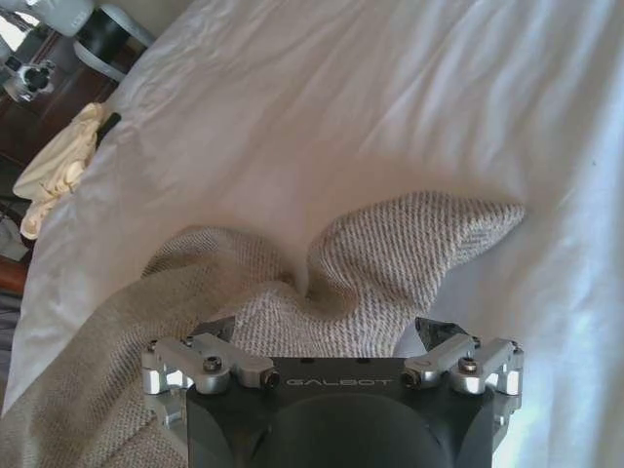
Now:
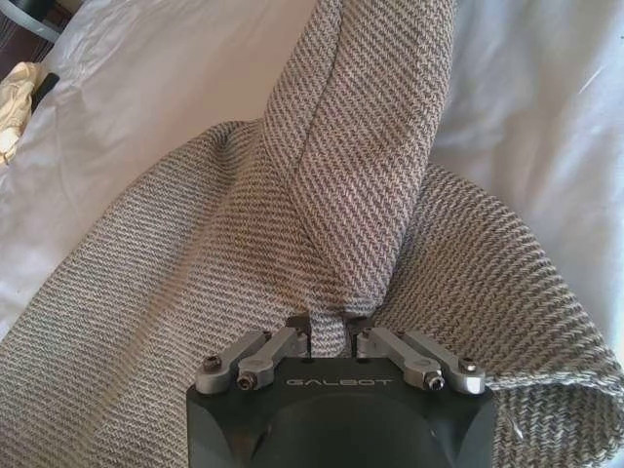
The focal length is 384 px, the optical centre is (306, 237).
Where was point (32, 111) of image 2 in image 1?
[96, 147]
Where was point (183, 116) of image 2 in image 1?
[227, 173]
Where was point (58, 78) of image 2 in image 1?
[119, 117]
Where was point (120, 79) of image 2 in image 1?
[174, 129]
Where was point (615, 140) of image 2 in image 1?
[582, 254]
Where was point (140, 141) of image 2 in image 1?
[189, 190]
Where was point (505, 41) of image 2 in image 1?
[503, 147]
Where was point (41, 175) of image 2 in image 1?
[101, 210]
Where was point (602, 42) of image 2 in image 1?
[578, 163]
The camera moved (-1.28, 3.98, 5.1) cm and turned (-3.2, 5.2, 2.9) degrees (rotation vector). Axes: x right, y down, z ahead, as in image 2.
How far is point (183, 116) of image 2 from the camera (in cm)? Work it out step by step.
In image 1: (227, 173)
Lens distortion: small
With the camera's turn undone = (227, 173) rotated by (3.2, -5.2, -2.9) degrees = (185, 154)
Disparity in y = 154 - 116 = 38 px
Pixels from centre = 154 - 237 = -83 px
Depth = (focal length × move down - pixels from centre × move ahead) / disparity = (384 × 3.98 - (-83) × 5.1) / 38 = (1528.32 - (-423.3)) / 38 = 1951.62 / 38 = 51.4 cm
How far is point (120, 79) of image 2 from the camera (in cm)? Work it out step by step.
In image 1: (174, 129)
Lens distortion: small
With the camera's turn undone = (174, 129) rotated by (3.2, -5.2, -2.9) degrees = (125, 109)
Disparity in y = 109 - 79 = 30 px
Pixels from centre = 109 - 237 = -128 px
Depth = (focal length × move down - pixels from centre × move ahead) / disparity = (384 × 3.98 - (-128) × 5.1) / 30 = (1528.32 - (-652.8)) / 30 = 2181.12 / 30 = 72.7 cm
